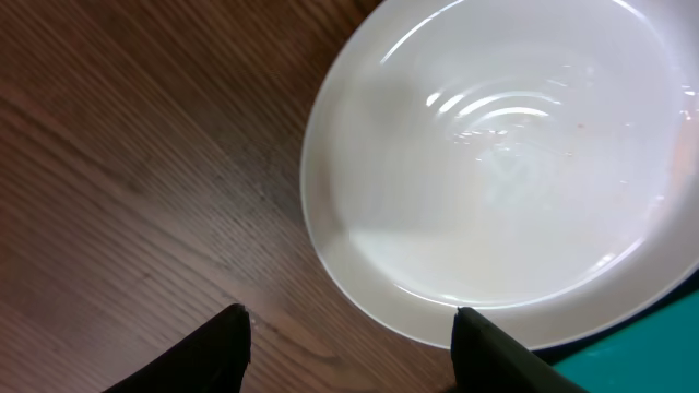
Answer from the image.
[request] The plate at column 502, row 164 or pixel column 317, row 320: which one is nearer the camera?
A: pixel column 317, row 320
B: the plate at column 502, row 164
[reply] B
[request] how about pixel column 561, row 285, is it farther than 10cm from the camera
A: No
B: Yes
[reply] B
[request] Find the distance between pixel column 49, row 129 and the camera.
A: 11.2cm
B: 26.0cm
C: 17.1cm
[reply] C
